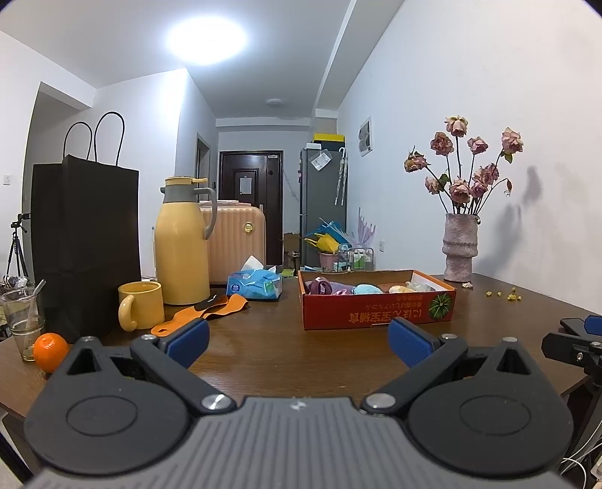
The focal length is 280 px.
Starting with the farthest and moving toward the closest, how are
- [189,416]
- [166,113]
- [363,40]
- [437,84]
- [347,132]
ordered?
1. [347,132]
2. [166,113]
3. [363,40]
4. [437,84]
5. [189,416]

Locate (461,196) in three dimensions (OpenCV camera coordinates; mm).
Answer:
(474, -160, 720)

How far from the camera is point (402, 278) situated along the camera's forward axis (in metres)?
0.738

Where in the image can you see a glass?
(23, 319)

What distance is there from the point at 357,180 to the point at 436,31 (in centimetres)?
193.2

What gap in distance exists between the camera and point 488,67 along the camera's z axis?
0.781 metres

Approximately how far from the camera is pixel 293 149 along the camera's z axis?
494.5 cm

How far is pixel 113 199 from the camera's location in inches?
18.50

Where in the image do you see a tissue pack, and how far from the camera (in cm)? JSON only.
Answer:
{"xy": [256, 283], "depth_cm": 69.7}

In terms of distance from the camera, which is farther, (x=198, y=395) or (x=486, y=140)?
(x=486, y=140)

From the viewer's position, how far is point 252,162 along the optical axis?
492.0 centimetres

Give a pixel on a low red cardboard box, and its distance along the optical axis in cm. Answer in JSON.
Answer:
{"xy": [376, 310], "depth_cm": 51.9}

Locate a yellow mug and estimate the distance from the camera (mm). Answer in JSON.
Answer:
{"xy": [141, 310], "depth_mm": 465}

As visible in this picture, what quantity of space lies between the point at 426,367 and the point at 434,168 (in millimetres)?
1571

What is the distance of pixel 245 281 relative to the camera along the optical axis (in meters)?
0.700

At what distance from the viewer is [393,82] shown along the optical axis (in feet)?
5.820

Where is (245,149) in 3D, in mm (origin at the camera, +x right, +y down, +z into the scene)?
(-998, -1864, 4860)

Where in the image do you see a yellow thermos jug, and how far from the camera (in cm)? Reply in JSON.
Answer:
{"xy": [182, 241], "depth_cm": 62.0}

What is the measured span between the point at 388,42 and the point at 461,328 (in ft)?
7.396

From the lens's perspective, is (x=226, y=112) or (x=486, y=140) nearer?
(x=486, y=140)

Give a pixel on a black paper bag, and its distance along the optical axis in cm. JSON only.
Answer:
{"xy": [84, 241], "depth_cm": 38.0}

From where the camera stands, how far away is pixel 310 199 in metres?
3.378

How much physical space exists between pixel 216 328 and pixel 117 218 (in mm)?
307
